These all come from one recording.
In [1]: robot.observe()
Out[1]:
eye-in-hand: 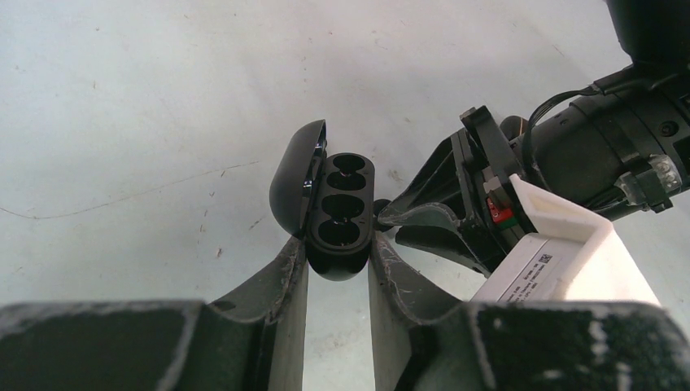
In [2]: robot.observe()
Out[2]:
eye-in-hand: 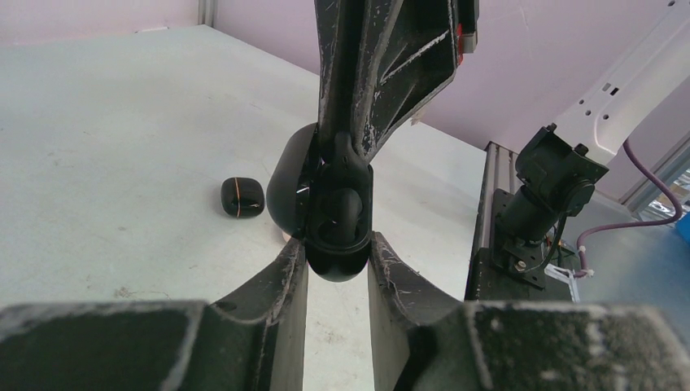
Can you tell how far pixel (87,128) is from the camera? Roughly 410 millimetres
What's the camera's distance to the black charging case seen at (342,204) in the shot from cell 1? Roughly 136 millimetres
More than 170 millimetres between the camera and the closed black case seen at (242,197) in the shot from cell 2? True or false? True
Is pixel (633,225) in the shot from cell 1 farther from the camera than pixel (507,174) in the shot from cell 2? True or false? False
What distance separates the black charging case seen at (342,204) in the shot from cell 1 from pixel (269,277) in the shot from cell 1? Roughly 51 millimetres
